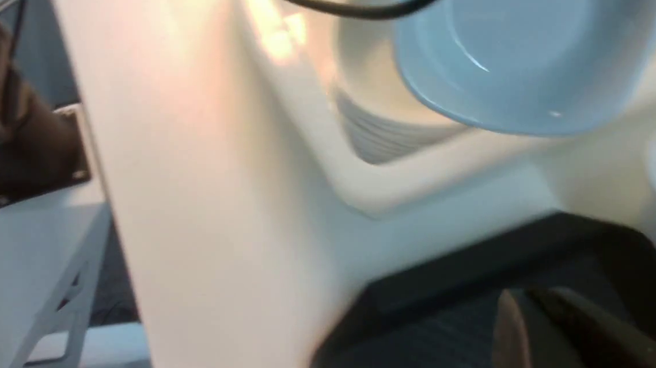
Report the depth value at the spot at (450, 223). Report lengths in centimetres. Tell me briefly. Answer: The depth is 45.1 centimetres.
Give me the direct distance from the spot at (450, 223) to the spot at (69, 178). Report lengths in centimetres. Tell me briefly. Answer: Looks like 35.2 centimetres.
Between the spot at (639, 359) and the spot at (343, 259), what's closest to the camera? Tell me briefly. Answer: The spot at (639, 359) is the nearer one.
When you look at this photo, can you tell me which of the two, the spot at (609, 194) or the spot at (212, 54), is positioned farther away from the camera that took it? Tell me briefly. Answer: The spot at (212, 54) is the farther one.
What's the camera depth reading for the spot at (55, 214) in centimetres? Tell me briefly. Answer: Somewhere near 49.9 centimetres.
